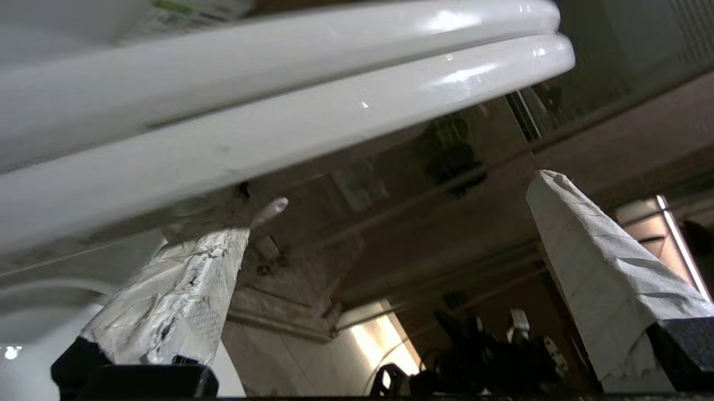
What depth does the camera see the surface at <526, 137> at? Around 1.64 metres.
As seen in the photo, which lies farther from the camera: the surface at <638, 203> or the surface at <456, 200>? The farther one is the surface at <456, 200>.
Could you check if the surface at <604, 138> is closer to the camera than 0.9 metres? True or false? false
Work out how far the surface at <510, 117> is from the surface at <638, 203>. That's roughly 0.72 metres.
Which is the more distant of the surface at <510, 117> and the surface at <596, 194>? The surface at <510, 117> sits farther back.
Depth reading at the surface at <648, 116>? Maybe 1.47 metres.
